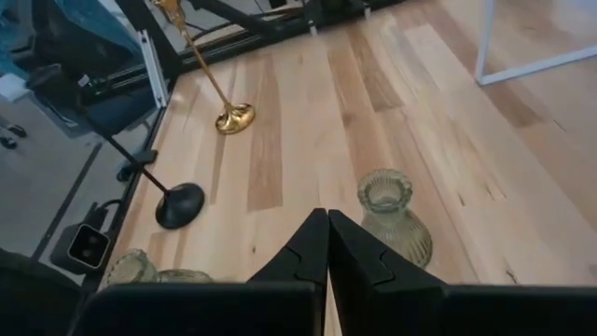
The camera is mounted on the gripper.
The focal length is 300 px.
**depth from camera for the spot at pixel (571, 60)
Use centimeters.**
36.1 cm

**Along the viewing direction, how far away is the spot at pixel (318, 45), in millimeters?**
566 mm

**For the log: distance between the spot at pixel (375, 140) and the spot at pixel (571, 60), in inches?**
9.9 in

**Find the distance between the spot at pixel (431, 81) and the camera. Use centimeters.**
41.2 cm

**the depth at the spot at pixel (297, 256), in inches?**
2.7 in

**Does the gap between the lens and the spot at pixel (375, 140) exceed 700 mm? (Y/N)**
N

